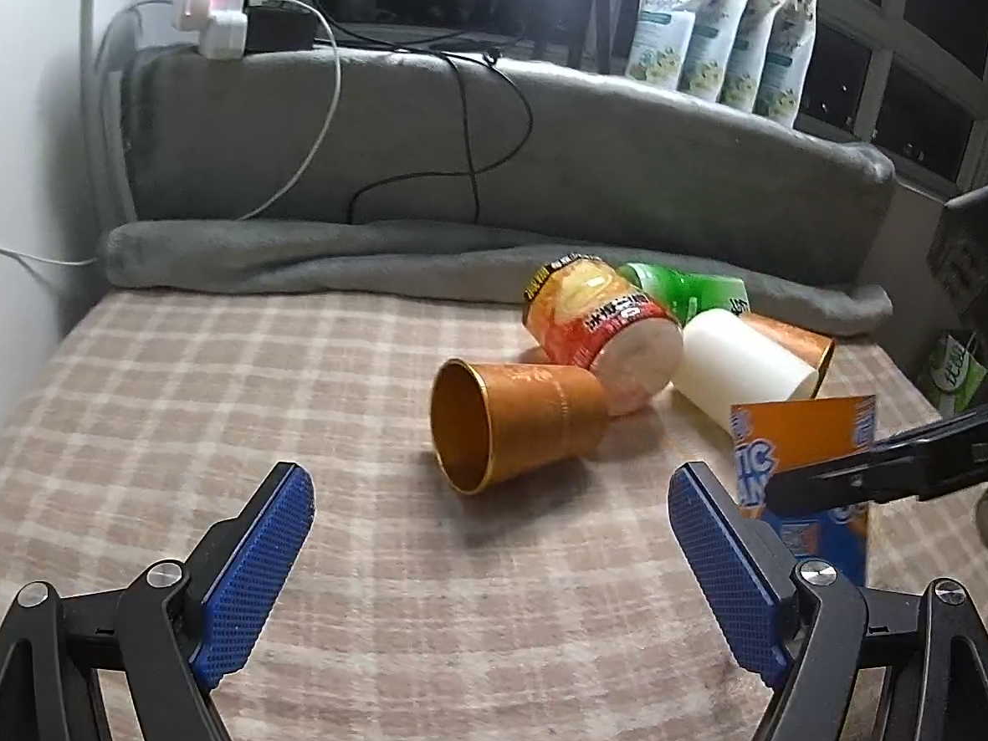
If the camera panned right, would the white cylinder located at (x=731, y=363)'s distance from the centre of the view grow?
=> no
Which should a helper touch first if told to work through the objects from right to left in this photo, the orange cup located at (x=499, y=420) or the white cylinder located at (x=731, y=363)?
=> the white cylinder
